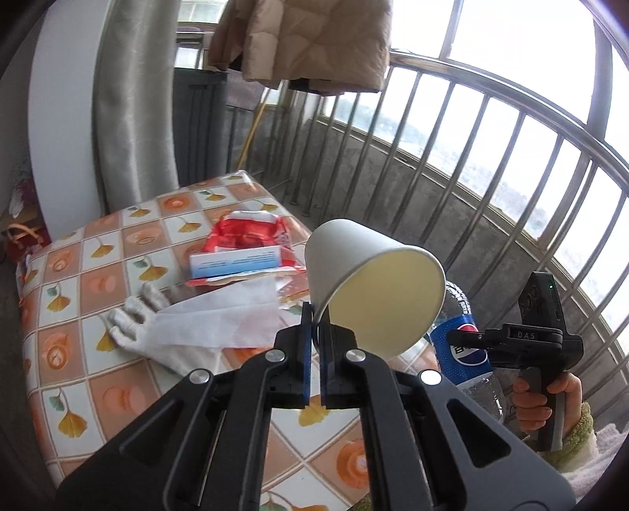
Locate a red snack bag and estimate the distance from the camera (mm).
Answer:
(248, 236), 392 mm

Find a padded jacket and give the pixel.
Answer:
(299, 39)

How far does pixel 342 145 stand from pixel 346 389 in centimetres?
123.0

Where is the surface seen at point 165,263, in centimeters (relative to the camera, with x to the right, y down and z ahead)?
(-24.9, 2.1, 34.5)

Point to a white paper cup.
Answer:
(366, 283)

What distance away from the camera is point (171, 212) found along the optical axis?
453 mm

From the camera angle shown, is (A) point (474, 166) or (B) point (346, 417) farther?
(A) point (474, 166)

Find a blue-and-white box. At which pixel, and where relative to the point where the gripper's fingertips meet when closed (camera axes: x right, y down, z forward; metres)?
(236, 261), offset (-0.106, -0.019, 0.180)

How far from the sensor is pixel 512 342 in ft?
0.52

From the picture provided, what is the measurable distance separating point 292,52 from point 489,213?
93.8cm

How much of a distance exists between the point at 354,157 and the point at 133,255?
1064 mm

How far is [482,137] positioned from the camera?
0.66 meters

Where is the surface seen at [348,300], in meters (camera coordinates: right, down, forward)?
(0.022, 0.033, 0.156)

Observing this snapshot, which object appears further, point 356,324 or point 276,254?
point 276,254

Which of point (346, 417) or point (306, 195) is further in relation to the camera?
point (306, 195)

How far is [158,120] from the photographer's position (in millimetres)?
600

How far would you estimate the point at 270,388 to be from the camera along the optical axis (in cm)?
6.7

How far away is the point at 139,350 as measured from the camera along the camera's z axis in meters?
0.22

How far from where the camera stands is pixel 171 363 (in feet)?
0.74

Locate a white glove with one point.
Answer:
[134, 326]

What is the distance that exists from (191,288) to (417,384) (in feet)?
1.10

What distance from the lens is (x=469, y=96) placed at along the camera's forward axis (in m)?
0.63
